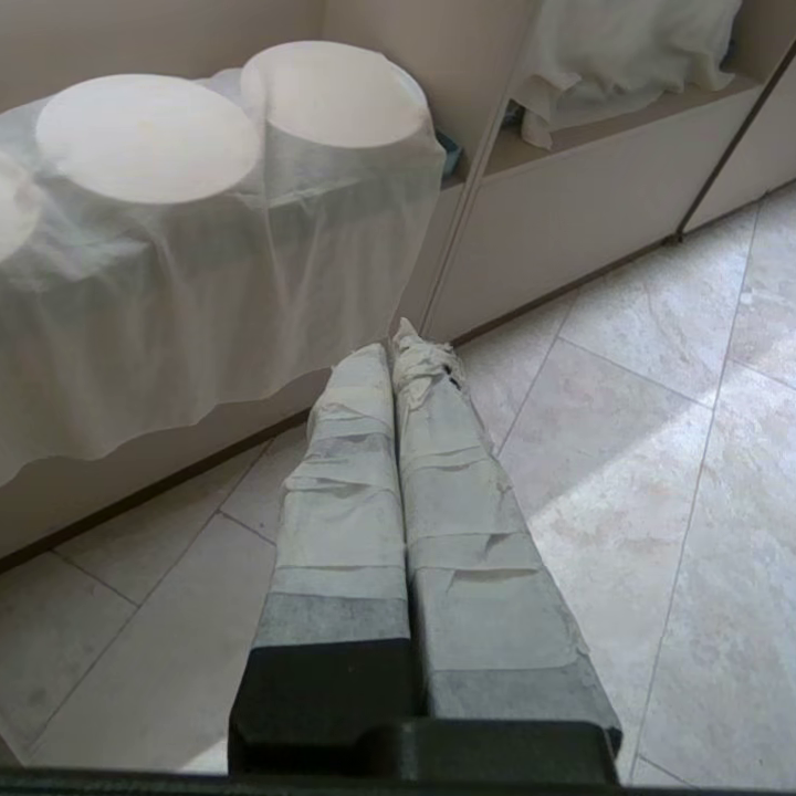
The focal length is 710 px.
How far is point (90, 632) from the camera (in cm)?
95.0
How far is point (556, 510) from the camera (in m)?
1.218
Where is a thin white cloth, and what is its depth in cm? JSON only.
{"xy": [64, 278], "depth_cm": 70.8}
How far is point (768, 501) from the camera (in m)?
1.307
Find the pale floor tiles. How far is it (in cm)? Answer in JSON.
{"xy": [783, 442], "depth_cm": 141.1}
